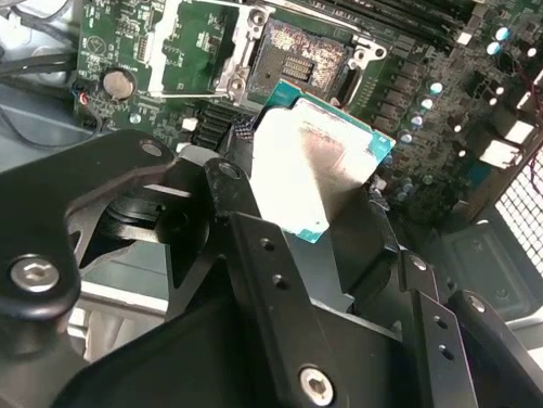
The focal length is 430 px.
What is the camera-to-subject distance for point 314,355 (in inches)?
2.62

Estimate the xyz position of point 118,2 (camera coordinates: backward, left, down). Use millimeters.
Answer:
(-267, 96, -126)

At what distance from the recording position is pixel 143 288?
0.699ft

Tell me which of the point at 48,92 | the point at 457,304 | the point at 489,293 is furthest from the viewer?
the point at 48,92

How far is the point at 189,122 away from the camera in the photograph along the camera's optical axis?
0.30 meters

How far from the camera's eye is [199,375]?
0.209 feet

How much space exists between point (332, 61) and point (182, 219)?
0.681 ft

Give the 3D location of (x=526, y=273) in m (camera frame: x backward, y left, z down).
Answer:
(-0.262, -0.156, 0.043)

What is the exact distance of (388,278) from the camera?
115 mm

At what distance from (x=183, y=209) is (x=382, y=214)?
0.07m

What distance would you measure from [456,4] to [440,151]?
105 millimetres

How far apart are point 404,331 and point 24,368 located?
71 mm

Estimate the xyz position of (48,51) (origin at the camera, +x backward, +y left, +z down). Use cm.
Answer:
(-30.3, 15.9, -10.8)

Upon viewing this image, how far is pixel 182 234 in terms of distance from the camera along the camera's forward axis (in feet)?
0.36

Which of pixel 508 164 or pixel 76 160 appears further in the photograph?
pixel 508 164

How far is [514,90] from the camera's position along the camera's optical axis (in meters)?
0.29

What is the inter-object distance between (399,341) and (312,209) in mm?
65

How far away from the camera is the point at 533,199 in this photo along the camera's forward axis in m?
0.27

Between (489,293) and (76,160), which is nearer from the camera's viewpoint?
(76,160)

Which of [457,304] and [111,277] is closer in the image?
[457,304]

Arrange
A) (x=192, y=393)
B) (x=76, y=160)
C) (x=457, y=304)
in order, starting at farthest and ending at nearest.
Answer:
(x=457, y=304), (x=76, y=160), (x=192, y=393)

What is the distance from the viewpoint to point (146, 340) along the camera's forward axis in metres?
0.07

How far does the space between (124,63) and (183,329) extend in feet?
0.86
